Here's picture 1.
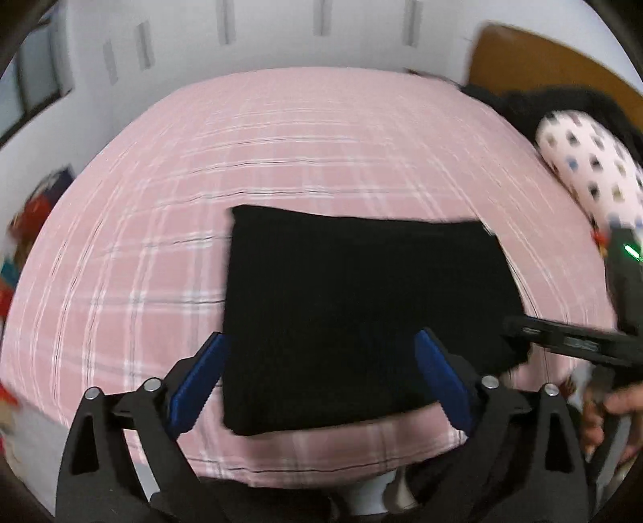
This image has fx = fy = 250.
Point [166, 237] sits 30.4 cm from the camera.
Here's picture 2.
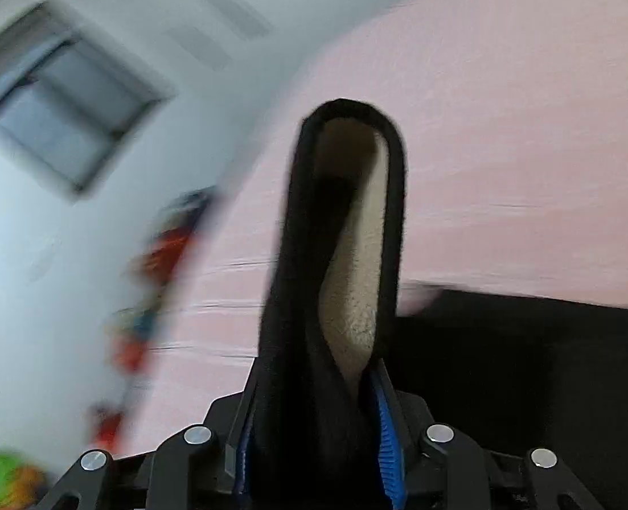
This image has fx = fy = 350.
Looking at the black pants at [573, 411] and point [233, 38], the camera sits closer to the black pants at [573, 411].
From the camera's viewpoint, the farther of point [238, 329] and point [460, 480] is point [238, 329].
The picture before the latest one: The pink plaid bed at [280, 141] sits 45.9 cm from the camera.
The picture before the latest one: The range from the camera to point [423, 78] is 108.5 cm.
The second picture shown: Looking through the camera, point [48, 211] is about 165.7 cm away.
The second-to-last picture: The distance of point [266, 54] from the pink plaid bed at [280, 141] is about 174.3 cm.
